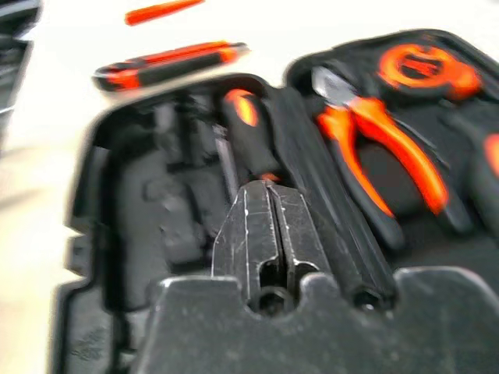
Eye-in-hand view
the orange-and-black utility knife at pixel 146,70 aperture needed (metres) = 0.027
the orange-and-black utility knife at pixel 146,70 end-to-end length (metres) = 0.141
